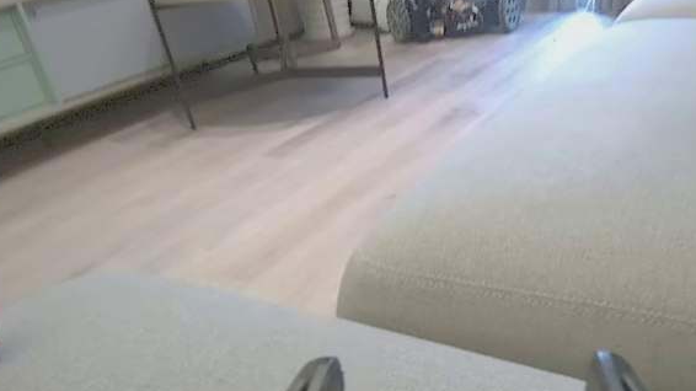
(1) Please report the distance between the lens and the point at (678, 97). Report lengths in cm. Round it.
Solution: About 82 centimeters
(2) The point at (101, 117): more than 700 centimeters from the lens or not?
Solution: No
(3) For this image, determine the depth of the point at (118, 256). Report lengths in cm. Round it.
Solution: About 154 centimeters
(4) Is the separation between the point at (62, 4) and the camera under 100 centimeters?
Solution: No
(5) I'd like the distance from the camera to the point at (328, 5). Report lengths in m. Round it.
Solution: About 3.39 meters
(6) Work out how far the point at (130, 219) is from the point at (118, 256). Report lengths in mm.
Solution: About 210 millimeters
